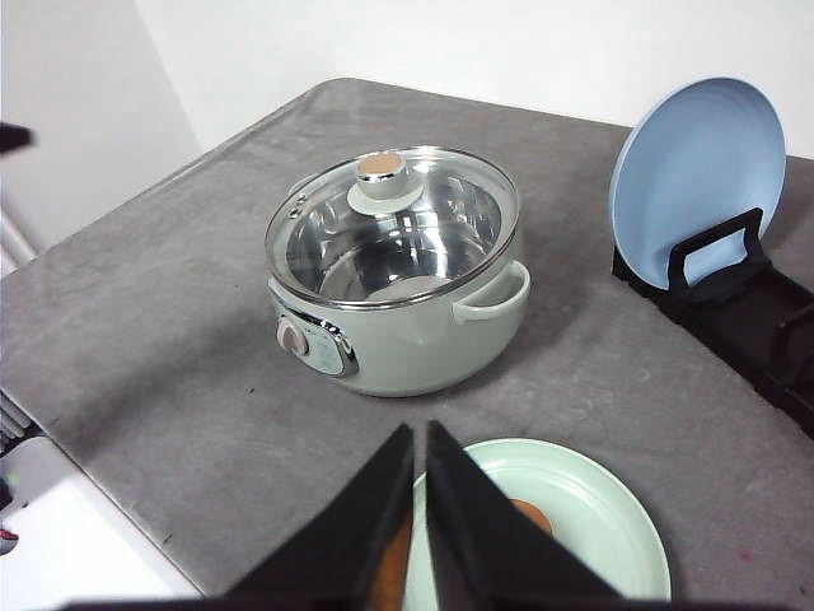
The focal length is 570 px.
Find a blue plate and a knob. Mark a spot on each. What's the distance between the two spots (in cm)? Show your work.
Blue plate: at (702, 162), depth ≈ 56.9 cm
Knob: at (293, 340), depth ≈ 51.3 cm
Difference in the image plane ≈ 42.7 cm
Depth difference = 56.9 − 51.3 = 5.6 cm
Straight-line distance = √(difference in the image plane² + depth difference²) = √(42.7² + 5.6²) = 43.1 cm
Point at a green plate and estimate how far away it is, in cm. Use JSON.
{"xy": [598, 518], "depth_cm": 43.7}
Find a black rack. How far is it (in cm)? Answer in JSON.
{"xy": [747, 311], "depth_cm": 56.1}
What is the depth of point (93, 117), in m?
1.461
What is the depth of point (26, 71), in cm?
131.0
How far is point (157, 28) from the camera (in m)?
1.464
